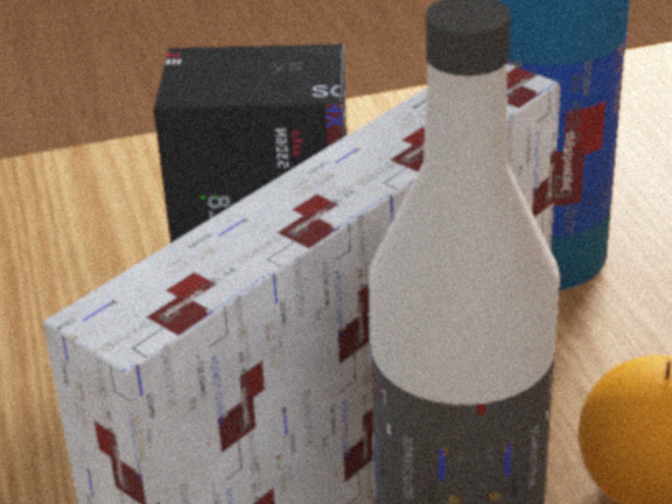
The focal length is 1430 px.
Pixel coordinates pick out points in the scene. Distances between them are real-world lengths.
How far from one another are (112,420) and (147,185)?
0.431 metres

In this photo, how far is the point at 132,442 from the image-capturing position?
56.3 cm

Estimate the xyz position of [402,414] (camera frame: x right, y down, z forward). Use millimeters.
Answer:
(27, 66, 581)

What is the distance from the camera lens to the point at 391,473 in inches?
23.97

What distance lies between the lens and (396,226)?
55.8 centimetres

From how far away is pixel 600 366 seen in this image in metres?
0.809

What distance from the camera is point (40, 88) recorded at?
107.65 inches

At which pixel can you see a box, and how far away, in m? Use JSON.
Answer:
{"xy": [249, 374], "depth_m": 0.601}

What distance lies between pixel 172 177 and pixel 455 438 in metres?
0.243

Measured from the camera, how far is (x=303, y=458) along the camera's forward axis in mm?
658

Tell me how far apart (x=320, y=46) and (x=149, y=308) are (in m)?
0.246

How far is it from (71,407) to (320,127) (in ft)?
0.696

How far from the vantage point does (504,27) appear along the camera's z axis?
50.1 centimetres

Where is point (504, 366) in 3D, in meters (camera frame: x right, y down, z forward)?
(0.066, 0.044, 0.556)

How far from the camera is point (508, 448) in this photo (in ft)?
1.914
